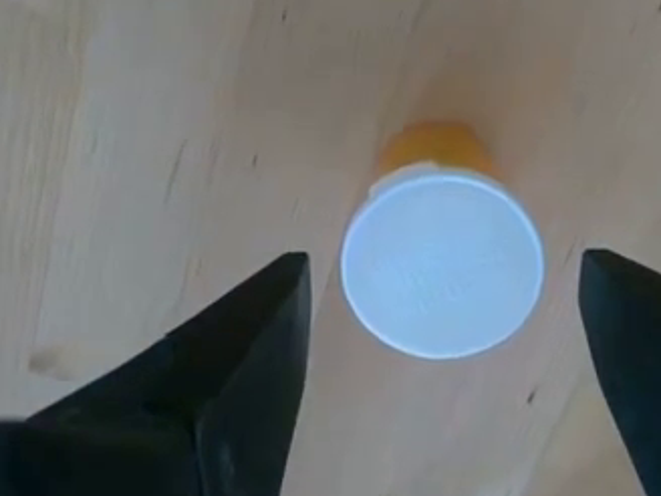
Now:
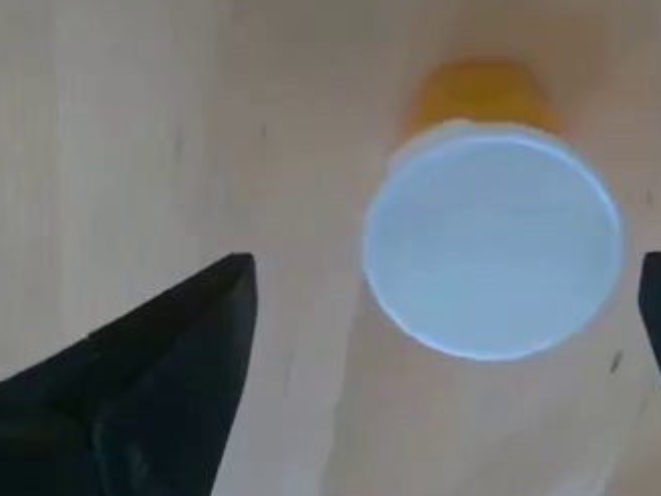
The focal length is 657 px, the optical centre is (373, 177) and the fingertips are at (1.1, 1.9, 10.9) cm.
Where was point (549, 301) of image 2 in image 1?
[485, 313]
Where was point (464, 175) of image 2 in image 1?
[429, 205]
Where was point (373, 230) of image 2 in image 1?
[352, 245]
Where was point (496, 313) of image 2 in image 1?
[444, 319]
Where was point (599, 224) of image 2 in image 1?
[527, 257]
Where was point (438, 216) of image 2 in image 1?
[406, 236]
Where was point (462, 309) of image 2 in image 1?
[418, 314]
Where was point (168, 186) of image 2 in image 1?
[165, 198]
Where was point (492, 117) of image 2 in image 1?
[454, 164]
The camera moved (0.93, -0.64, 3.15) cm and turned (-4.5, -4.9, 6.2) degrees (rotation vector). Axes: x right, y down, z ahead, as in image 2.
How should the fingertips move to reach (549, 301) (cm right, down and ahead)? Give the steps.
In image 1: (485, 313)
Lens distortion: small
Without the rotation = (485, 313) rotated by (4.5, 4.9, -6.2) degrees = (553, 246)
Parallax in y = 246 − 301 = -55 px
Pixels from centre = 246 − 177 = 69 px
Depth = (focal length × move down − pixels from centre × move ahead) ÷ parallax = (657 × (-0.64) − 69 × 3.15) ÷ (-55) = (-420.48 − 217.35) ÷ (-55) = -637.83 ÷ (-55) = 11.6 cm
Right of the camera = (x − centre x) × depth ÷ focal length = (549 − 373) × 11.6 ÷ 657 = 3.1 cm
Down from the camera = (y − centre y) × depth ÷ focal length = (301 − 177) × 11.6 ÷ 657 = 2.2 cm
Offset = (right, down, depth) − fingertips = (3.1, 2.2, 11.6) − (1.1, 1.9, 10.9) = (2.0, 0.3, 0.7) cm
Between the fingers? maybe
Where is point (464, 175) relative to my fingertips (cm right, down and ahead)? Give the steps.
In image 1: (429, 205)
Lens distortion: small
Without the rotation = (429, 205) rotated by (4.5, 4.9, -6.2) degrees = (486, 144)
Parallax in y = 144 − 175 = -31 px
Pixels from centre = 144 − 177 = -33 px
Depth = (focal length × move down − pixels from centre × move ahead) ÷ parallax = (657 × (-0.64) − (-33) × 3.15) ÷ (-31) = (-420.48 − (-103.95)) ÷ (-31) = -316.53 ÷ (-31) = 10.2 cm
Right of the camera = (x − centre x) × depth ÷ focal length = (464 − 373) × 10.2 ÷ 657 = 1.4 cm
Down from the camera = (y − centre y) × depth ÷ focal length = (175 − 177) × 10.2 ÷ 657 = 0.0 cm
Offset = (right, down, depth) − fingertips = (1.4, 0.0, 10.2) − (1.1, 1.9, 10.9) = (0.3, -1.9, -0.7) cm
Between the fingers? no
